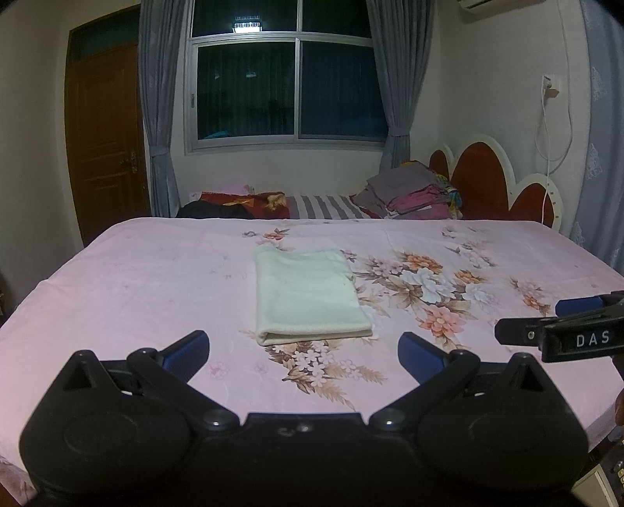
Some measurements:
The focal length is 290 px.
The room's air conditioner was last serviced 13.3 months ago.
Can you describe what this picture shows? A bedroom seen from above a black gripper, with a folded pale cloth lying on a pink floral bed cover, and a window, grey curtains and a wooden door behind it.
What depth does the camera see the bed at x=137, y=281 at in centimeters? No need to be exact. roughly 55 cm
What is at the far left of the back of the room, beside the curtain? A brown wooden door
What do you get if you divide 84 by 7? 12
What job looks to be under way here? It looks like a cloth is being folded on a bed.
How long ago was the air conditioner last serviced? It was last serviced 13.3 months ago.
